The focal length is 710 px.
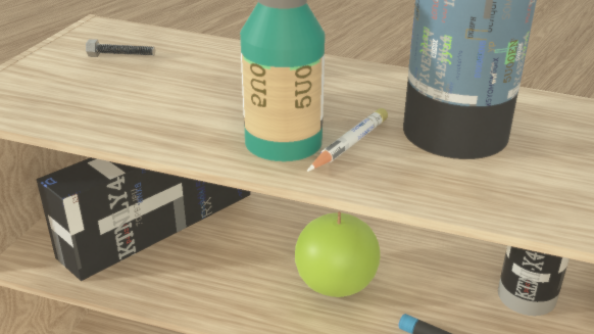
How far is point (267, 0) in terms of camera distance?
0.42m

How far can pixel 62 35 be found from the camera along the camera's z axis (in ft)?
2.10

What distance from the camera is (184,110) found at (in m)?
0.53

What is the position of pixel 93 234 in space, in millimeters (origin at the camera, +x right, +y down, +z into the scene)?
(-160, 53, 575)

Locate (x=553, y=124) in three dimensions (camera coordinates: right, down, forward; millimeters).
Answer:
(190, -32, 515)

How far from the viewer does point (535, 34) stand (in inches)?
57.39

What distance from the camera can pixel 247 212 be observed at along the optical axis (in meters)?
0.67

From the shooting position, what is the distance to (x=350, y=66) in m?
0.59

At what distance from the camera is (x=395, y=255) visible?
61.2 centimetres

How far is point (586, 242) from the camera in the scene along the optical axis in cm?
39.6

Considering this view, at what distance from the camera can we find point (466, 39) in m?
0.43
